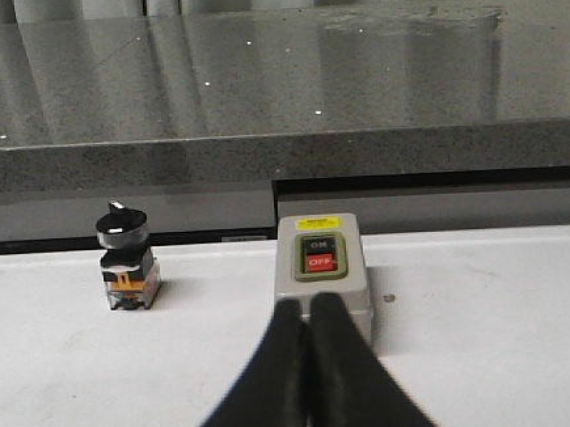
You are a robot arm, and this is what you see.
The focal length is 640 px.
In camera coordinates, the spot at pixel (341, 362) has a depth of 3.5 in.
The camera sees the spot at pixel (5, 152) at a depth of 20.4 in.
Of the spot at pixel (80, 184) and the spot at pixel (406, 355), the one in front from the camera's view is the spot at pixel (406, 355).
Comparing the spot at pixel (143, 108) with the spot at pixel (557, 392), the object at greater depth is the spot at pixel (143, 108).
